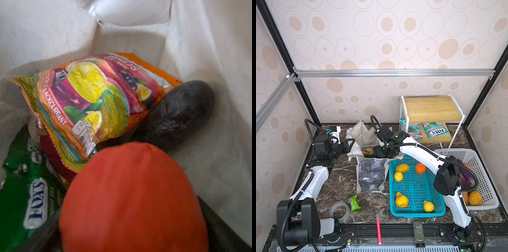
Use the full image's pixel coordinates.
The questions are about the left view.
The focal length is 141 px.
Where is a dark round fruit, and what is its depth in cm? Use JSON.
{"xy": [178, 111], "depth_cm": 11.3}
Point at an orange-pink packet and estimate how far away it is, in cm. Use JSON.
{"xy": [93, 102], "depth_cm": 11.8}
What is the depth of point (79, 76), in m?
0.126
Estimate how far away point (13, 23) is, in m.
0.125
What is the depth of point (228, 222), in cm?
9.7
